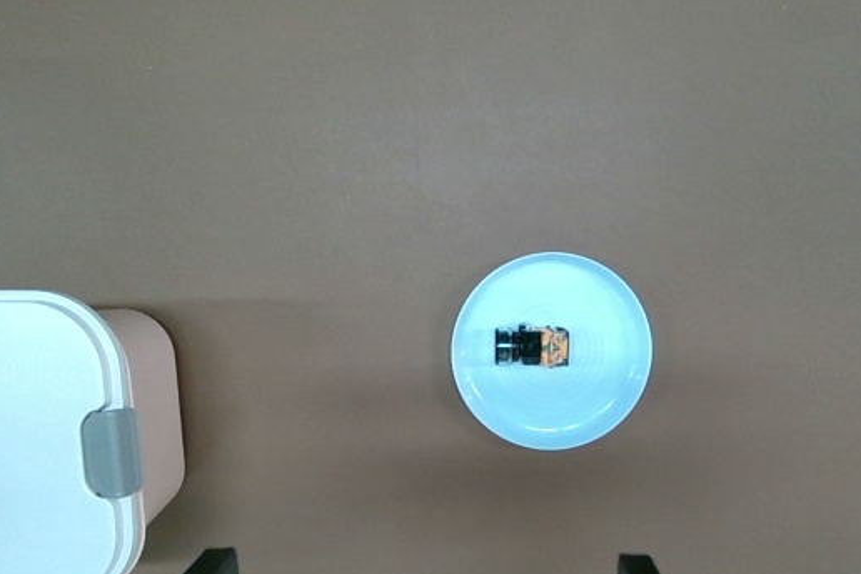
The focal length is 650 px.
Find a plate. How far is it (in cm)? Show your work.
Location: (533, 406)
Edges: (451, 351), (651, 351)
Size in pixels = 651 - 451 = 200 px
Physical size: about 18.4 cm
Distance = focal length * physical size / size in pixels = 650 * 18.4 / 200 = 59.8 cm
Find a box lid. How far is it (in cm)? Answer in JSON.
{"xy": [40, 469], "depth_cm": 47.6}
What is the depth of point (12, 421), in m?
0.47
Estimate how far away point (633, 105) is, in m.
0.58
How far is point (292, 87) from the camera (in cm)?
58.0
